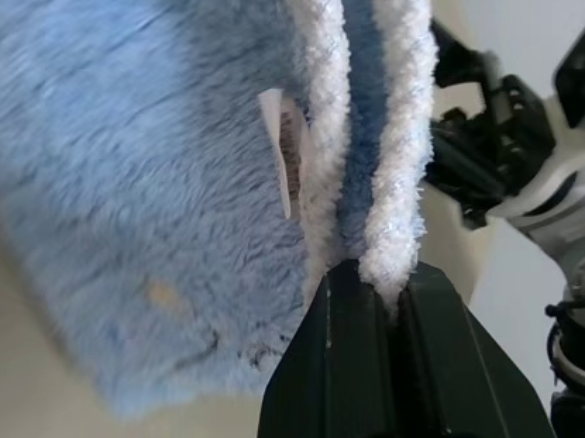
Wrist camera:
Operator: Pixel [484, 410] vs pixel [567, 203], which is nearer the lens?
Robot: pixel [484, 410]
Operator: Tell me the distance between pixel [532, 188] and pixel [484, 410]. Roughly is fine.
Robot: roughly 0.24 m
Operator: Say the depth of pixel [346, 403]. Roughly is fine.
Robot: roughly 0.06 m
Operator: Please estimate how far pixel [21, 166] lies from pixel [489, 127]. Roughly is fine.
Robot: roughly 0.21 m
